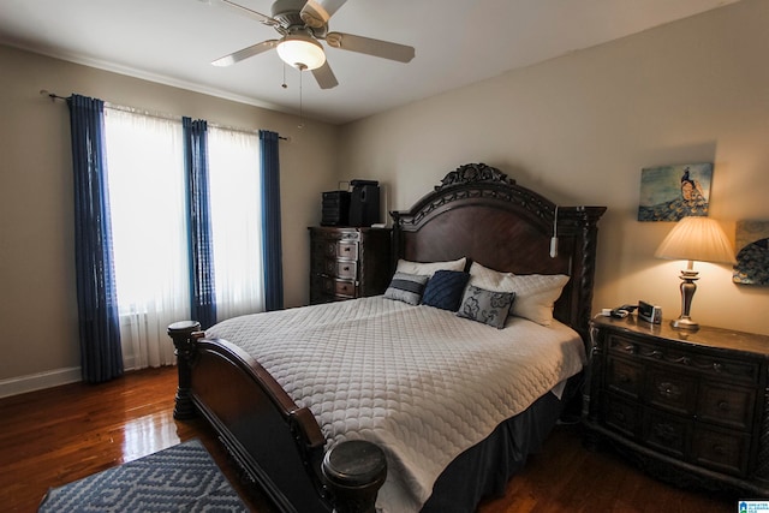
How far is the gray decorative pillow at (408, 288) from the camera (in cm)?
319.7
